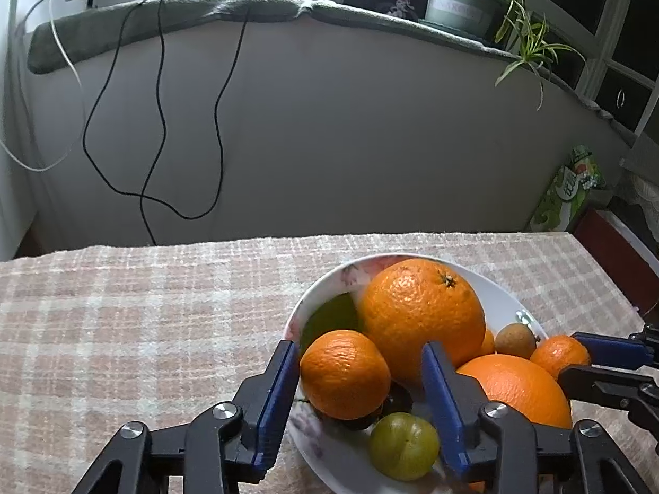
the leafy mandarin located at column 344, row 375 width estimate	1.4 inches
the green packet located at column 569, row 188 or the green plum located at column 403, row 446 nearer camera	the green plum
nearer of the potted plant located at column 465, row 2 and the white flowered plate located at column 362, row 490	the white flowered plate
